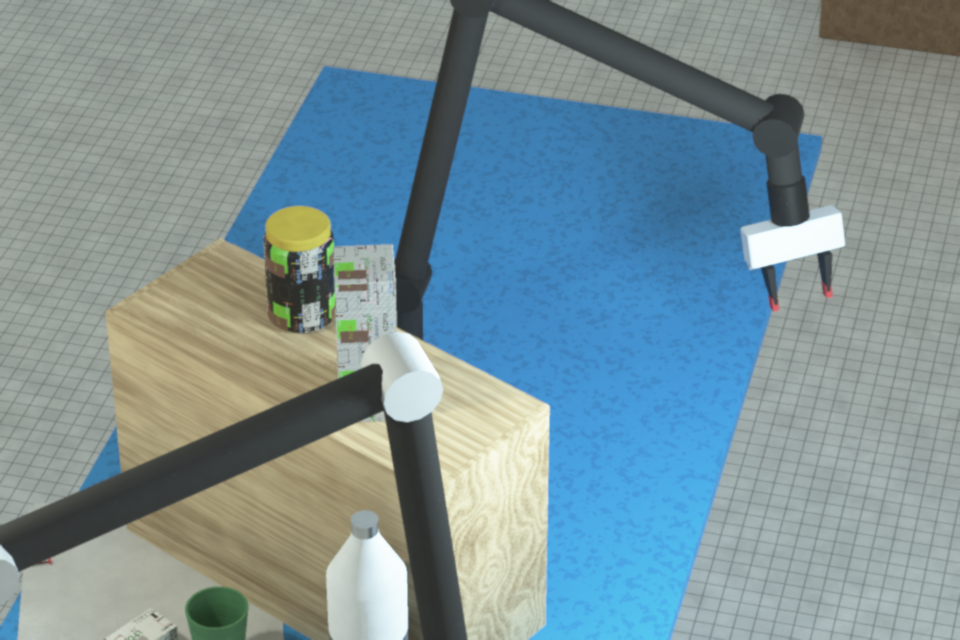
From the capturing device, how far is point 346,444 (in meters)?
3.221

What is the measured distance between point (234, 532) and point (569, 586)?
41.2 cm

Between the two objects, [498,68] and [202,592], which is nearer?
[202,592]

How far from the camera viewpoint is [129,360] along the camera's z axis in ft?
11.243

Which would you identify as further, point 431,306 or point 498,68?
point 498,68

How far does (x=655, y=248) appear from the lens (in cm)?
409.1

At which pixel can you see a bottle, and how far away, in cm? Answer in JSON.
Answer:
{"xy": [366, 586], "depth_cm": 316.3}

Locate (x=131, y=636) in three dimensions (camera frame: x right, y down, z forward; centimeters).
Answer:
(-40.6, 36.9, 340.1)

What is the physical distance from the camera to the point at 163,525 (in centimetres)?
355.2

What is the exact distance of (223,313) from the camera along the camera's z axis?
3.414 meters

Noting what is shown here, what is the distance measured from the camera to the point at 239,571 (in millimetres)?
3488

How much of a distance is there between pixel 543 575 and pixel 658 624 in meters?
0.161

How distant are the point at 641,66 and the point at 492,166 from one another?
0.779 m

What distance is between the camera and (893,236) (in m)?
5.411

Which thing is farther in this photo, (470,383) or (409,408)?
(470,383)

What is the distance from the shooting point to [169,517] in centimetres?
353.4

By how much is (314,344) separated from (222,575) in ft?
1.113

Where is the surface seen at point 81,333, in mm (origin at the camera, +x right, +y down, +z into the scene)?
(-706, 24, 5176)
